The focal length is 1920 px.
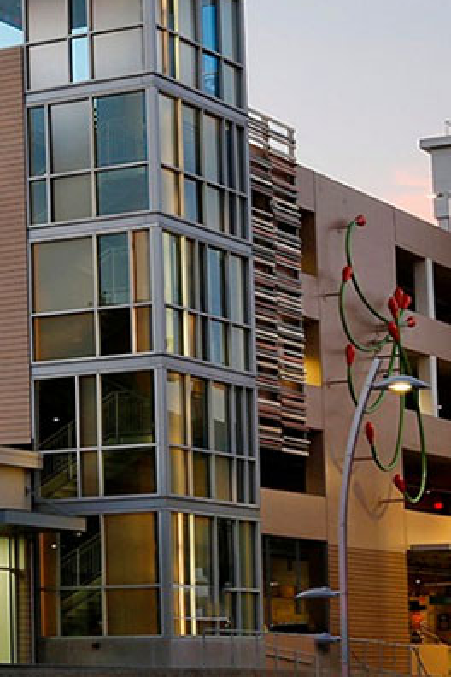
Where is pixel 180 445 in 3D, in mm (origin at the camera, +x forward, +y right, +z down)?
(44837, -1055, 2488)

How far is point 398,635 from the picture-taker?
198 ft

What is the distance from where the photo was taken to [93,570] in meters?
44.3

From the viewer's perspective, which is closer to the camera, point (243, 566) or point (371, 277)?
point (243, 566)

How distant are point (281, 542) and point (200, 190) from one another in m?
13.2

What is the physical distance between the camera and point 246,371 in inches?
1889

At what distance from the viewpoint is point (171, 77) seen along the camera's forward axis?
4555 cm

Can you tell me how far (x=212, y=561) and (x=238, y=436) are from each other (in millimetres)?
3493

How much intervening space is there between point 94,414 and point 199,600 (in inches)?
195

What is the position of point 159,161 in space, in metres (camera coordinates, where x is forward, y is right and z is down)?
(44.81, -1.54, -4.13)

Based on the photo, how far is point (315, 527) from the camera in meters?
56.6

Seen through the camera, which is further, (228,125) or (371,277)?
(371,277)

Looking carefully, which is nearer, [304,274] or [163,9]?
[163,9]

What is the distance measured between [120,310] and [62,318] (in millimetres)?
1473

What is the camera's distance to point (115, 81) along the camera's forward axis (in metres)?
45.2

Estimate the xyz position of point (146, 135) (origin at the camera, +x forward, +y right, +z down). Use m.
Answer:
(44.92, -1.86, -4.74)

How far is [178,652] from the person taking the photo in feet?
142

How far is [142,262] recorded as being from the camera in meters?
44.8

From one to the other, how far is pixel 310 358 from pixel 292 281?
4.53 meters

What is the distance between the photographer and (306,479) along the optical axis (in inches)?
2276

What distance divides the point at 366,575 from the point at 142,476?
16.5m
